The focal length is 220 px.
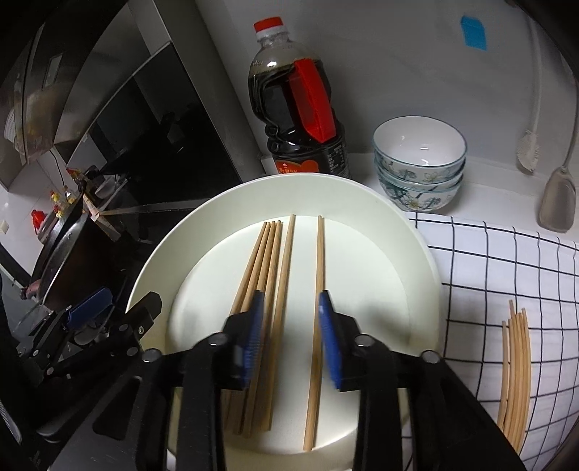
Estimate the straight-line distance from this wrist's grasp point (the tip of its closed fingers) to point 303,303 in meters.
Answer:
0.078

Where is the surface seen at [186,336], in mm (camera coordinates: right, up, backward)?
(-116, -99, -214)

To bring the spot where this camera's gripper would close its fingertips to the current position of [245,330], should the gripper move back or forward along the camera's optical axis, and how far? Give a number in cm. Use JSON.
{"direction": "back", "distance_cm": 4.1}

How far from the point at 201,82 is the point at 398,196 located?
299 millimetres

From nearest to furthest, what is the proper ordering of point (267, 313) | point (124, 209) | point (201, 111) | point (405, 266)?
1. point (405, 266)
2. point (267, 313)
3. point (201, 111)
4. point (124, 209)

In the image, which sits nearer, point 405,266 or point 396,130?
point 405,266

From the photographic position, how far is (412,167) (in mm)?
186

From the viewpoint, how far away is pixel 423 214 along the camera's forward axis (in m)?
0.234

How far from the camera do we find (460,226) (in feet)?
0.671

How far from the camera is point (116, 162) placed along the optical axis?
41.9 centimetres

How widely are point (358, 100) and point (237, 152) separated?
0.201 meters

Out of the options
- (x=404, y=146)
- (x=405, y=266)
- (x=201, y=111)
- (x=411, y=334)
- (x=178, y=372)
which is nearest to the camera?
(x=178, y=372)

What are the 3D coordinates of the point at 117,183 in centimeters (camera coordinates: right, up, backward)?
(-90.1, 33.0, -86.6)

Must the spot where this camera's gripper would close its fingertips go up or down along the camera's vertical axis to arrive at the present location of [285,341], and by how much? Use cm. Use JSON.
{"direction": "down", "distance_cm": 4.7}

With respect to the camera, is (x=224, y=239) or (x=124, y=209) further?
(x=124, y=209)

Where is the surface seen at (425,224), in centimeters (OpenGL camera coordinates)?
(15.6, 2.6, -22.5)

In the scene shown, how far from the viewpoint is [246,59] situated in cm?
24.0

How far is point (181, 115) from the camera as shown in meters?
0.260

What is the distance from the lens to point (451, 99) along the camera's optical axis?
0.191 meters

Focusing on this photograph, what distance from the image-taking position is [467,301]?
171mm

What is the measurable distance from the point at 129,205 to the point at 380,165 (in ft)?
2.482

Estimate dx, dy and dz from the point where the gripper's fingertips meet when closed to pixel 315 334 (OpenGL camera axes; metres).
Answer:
(0.020, -0.039, -0.053)

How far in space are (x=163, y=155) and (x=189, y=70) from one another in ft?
0.613

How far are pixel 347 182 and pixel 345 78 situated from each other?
0.169 metres

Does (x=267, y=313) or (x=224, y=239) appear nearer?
(x=267, y=313)

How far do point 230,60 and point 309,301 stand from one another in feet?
1.177

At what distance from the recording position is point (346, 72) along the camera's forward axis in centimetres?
22.5
